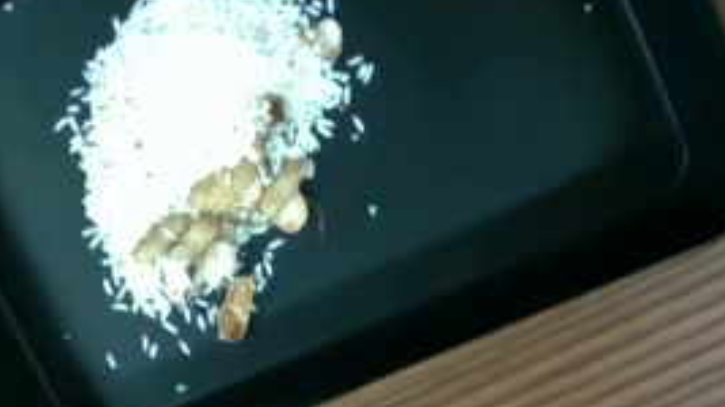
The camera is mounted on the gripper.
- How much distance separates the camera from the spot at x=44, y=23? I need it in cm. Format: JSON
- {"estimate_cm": 31.5}
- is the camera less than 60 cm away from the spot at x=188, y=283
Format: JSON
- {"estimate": true}
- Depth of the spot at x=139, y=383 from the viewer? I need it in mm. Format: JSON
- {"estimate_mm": 329}
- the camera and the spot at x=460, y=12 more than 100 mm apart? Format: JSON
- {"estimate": true}
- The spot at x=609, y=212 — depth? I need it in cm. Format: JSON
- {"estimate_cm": 32.0}
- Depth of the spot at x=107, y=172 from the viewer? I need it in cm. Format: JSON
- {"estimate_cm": 31.7}
